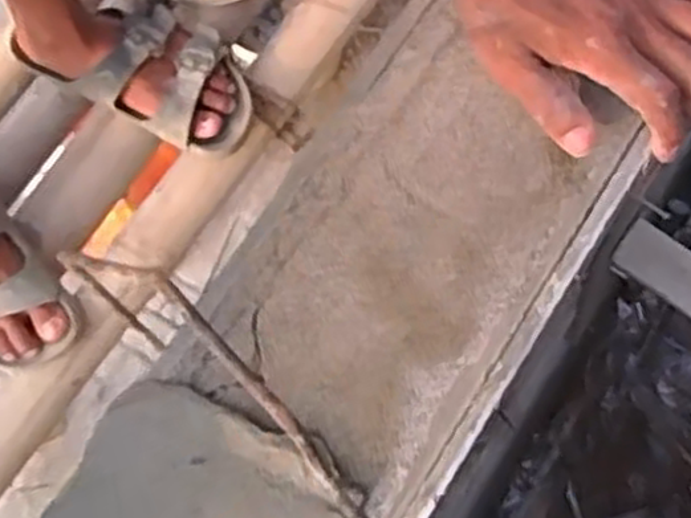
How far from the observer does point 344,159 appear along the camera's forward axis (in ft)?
1.54

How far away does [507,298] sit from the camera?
44.5 centimetres

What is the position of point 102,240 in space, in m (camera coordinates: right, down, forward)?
(-0.224, -0.020, 0.980)

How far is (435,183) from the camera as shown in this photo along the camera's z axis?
462 mm

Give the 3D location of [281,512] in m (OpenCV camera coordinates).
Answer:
(-0.025, 0.112, 0.439)

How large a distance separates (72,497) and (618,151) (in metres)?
0.29

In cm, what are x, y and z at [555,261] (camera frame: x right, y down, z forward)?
(10.1, 0.1, 44.2)

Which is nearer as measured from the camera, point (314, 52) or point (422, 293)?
point (422, 293)

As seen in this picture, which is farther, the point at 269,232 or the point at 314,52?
the point at 314,52

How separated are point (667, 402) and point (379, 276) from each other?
1.40 metres

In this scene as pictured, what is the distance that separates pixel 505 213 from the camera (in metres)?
0.45

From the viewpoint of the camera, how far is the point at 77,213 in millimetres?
993

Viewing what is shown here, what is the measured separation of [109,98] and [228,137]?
113 millimetres

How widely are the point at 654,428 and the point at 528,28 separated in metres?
1.47

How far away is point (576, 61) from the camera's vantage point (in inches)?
16.55

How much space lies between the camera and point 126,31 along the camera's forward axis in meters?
0.96

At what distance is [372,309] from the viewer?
0.46 meters

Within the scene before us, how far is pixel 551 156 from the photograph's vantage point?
1.487 ft

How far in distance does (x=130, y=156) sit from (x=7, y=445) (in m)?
0.29

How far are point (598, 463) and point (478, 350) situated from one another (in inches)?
59.49
